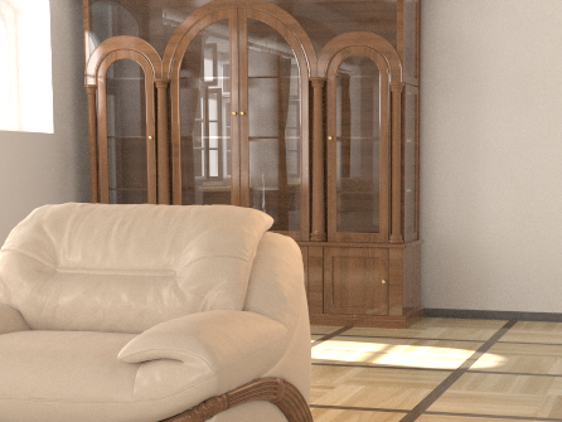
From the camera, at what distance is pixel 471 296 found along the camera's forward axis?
762 centimetres

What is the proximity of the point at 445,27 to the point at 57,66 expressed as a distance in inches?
103

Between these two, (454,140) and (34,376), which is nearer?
(34,376)

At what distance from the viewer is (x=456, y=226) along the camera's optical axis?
764cm

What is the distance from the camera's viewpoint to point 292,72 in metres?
7.41

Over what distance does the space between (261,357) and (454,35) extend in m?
4.44

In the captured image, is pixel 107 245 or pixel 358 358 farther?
pixel 358 358

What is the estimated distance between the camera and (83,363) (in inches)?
138

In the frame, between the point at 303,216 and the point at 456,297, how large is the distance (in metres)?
1.23

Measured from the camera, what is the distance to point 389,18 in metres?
7.18

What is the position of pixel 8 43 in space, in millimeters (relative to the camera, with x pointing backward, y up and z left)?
(-7687, 1076, 1753)

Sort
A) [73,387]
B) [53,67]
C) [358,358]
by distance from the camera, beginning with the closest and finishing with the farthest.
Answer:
[73,387]
[358,358]
[53,67]

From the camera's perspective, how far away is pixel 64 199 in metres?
7.89

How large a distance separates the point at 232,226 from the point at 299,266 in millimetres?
305

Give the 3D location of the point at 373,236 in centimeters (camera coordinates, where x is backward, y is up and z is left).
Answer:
(-726, -16, -60)

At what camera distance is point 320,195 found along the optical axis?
7.35 metres

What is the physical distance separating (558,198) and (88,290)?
4.21 meters

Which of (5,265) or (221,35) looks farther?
(221,35)

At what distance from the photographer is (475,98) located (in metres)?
7.57

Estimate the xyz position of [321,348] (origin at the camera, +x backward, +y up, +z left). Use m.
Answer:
(-6.43, -0.79, -0.23)

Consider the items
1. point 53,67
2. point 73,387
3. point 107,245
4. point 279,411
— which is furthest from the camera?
point 53,67

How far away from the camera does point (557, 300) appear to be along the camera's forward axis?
742cm

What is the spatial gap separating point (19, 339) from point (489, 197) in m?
4.46
